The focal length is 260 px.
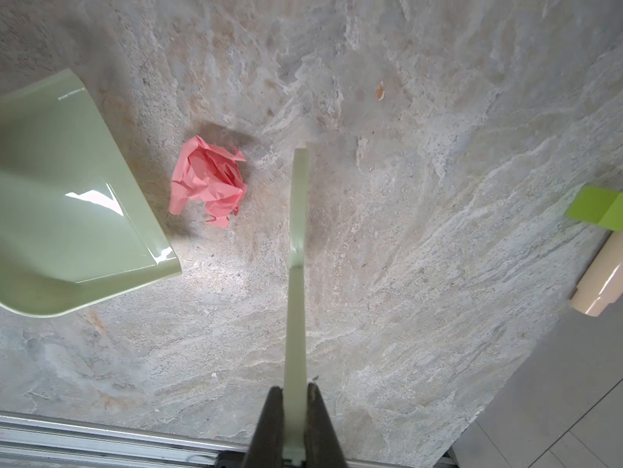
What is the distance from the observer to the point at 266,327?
10.62 inches

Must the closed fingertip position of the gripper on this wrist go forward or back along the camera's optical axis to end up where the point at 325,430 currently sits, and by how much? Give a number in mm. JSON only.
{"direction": "back", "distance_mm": 20}

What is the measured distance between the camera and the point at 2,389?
22.8cm

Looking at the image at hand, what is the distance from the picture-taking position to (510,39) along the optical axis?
0.229m

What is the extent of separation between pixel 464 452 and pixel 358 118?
0.554m

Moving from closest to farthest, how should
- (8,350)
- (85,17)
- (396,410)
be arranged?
(85,17) → (8,350) → (396,410)

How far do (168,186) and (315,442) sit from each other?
203mm

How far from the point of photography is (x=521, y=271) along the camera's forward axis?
1.030 ft

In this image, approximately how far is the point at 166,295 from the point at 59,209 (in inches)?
4.09

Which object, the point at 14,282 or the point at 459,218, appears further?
the point at 459,218

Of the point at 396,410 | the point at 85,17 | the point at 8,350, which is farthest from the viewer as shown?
the point at 396,410

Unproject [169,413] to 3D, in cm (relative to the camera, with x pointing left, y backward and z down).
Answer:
(16.8, -28.1, 19.8)

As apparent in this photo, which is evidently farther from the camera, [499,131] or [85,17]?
[499,131]

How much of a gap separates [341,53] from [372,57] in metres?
0.024

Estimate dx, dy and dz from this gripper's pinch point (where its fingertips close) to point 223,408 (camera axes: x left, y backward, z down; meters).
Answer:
(0.097, -0.205, 0.140)

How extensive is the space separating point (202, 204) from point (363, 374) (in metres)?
0.265

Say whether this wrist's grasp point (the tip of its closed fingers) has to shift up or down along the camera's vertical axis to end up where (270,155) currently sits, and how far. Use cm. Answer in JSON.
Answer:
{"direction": "up", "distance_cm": 11.6}

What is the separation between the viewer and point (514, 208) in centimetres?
28.3

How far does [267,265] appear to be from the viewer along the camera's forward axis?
0.247 meters

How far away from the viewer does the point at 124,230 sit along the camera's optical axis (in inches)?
8.06

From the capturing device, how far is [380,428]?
363mm

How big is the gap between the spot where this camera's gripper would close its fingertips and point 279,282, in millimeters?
168

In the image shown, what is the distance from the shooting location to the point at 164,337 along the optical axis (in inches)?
9.78

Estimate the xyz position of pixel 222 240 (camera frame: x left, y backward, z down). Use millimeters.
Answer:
(82, -230, 7)

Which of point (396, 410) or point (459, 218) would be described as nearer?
point (459, 218)

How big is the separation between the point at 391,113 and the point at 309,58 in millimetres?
76

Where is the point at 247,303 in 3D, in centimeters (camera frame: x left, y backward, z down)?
(6.6, -25.6, 6.6)
